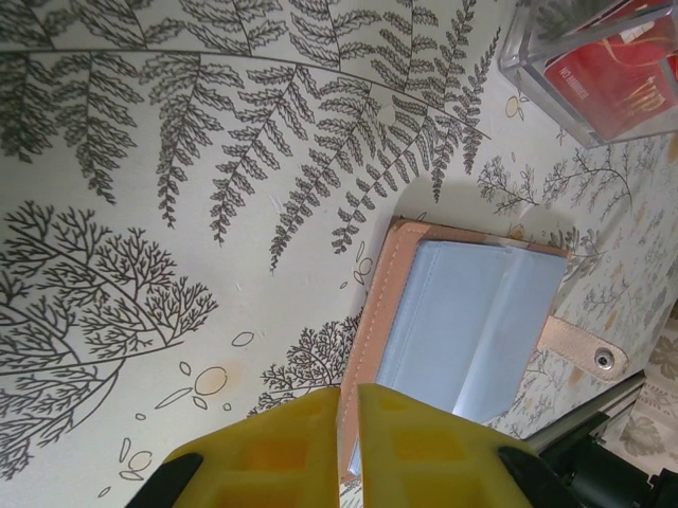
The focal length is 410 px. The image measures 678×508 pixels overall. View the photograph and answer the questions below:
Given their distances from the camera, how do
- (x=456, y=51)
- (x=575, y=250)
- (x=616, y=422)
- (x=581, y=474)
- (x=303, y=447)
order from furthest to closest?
(x=616, y=422) → (x=581, y=474) → (x=575, y=250) → (x=456, y=51) → (x=303, y=447)

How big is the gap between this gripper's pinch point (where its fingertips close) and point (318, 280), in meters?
0.041

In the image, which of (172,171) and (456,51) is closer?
(172,171)

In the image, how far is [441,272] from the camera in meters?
0.148

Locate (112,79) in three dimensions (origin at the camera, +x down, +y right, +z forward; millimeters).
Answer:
(-32, -42, 74)

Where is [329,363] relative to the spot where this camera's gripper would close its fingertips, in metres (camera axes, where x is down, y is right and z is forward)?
(0.003, -0.006, 0.047)

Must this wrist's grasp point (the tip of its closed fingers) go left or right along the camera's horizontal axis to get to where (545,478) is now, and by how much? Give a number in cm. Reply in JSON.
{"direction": "right", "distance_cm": 2.6}

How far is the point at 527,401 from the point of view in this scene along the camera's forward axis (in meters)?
0.297

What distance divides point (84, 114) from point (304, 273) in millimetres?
66

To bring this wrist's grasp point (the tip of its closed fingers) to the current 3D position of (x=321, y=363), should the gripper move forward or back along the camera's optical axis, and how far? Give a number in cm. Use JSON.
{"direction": "forward", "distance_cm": 4.4}

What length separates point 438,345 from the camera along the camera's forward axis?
165 mm

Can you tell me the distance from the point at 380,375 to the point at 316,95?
9.6cm

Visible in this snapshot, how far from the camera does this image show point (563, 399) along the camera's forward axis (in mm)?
361

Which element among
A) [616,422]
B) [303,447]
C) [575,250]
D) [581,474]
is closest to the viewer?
[303,447]

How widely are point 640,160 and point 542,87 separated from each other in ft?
0.582

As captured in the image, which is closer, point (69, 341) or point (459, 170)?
point (69, 341)

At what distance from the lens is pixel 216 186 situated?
9.4cm

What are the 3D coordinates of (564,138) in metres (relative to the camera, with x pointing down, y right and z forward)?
(-0.056, 0.106, 0.196)

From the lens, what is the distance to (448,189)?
0.150m

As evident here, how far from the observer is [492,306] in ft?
0.606

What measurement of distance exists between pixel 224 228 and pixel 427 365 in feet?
0.340

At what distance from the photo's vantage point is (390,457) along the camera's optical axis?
0.202 ft

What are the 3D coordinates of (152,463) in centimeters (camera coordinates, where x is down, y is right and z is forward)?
(5.5, -5.0, 10.8)

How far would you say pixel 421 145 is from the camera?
13.3cm

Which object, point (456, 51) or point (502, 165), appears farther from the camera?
point (502, 165)

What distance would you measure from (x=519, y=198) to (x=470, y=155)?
0.049m
